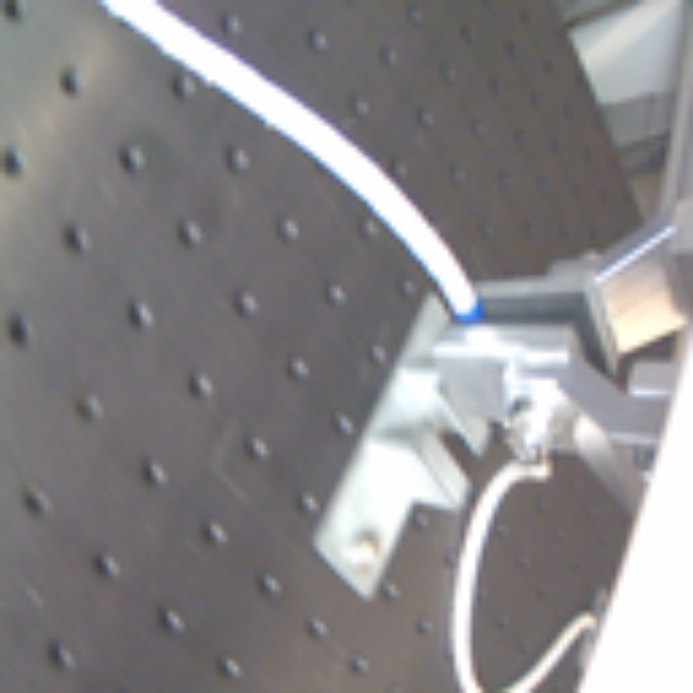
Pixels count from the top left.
Q: Between the surface at [219, 246] and the surface at [24, 40], what's closest to the camera?
A. the surface at [219, 246]
B. the surface at [24, 40]
A: B
Q: From the camera, how far is the surface at [46, 73]?
A. 0.138 m
B. 1.210 m
C. 0.285 m
D. 0.587 m
A: A
Q: Give me the range from the camera to the surface at [73, 224].
A. 0.072 m
B. 0.290 m
C. 0.144 m
D. 0.036 m
A: C
Q: How long would a straight line from the surface at [73, 224] to the surface at [587, 560] be?
A. 0.299 m
B. 0.161 m
A: A
Q: How far from the camera would you say the surface at [100, 127] is?
A. 0.050 m
B. 0.086 m
C. 0.148 m
D. 0.254 m
A: C
Q: Camera distance of the surface at [587, 560]?
A. 0.550 m
B. 0.307 m
C. 0.095 m
D. 0.171 m
A: B
Q: What is the distance between the camera and the surface at [522, 517]?
A. 0.265 m
B. 0.154 m
A: A
